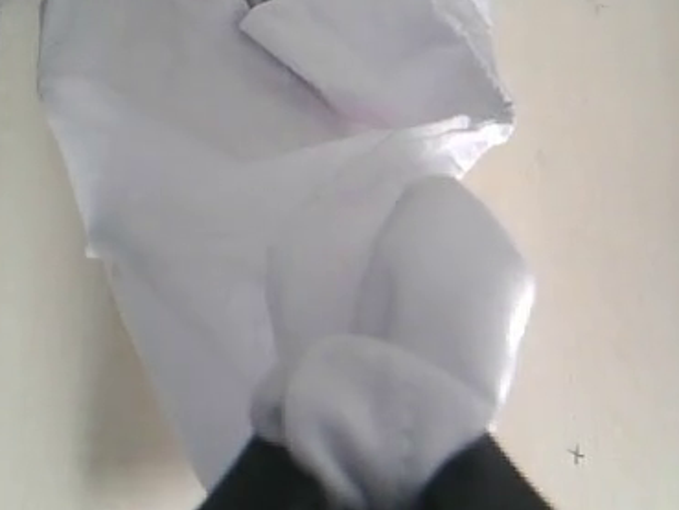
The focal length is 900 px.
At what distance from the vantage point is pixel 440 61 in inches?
19.45

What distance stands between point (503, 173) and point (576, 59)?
0.322 ft

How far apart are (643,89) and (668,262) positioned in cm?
11.4

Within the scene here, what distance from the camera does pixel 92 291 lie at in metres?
0.47

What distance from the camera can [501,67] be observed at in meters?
0.56

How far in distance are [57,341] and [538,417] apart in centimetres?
25.6

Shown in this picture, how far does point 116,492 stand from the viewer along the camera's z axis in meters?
0.45

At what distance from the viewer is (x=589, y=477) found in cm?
50.1

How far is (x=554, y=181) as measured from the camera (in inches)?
21.35

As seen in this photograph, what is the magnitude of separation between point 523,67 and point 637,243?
0.422 ft

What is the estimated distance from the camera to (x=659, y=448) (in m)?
0.51

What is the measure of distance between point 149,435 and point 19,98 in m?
0.19

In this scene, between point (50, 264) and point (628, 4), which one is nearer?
point (50, 264)

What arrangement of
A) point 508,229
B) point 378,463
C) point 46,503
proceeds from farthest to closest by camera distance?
point 508,229
point 46,503
point 378,463

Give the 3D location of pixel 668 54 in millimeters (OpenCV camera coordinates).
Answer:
(216, -131, 584)

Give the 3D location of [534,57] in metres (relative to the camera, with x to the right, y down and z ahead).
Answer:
(0.123, -0.124, 0.561)

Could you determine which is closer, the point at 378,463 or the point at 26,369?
the point at 378,463

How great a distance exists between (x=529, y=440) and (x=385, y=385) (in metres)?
0.42

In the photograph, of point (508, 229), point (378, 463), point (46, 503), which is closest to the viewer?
point (378, 463)

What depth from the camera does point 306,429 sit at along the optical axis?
0.10 metres

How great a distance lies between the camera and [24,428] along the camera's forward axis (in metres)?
0.45

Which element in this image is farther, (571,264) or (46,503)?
(571,264)

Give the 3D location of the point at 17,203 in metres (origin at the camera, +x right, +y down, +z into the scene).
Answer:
(-0.166, -0.027, 0.475)
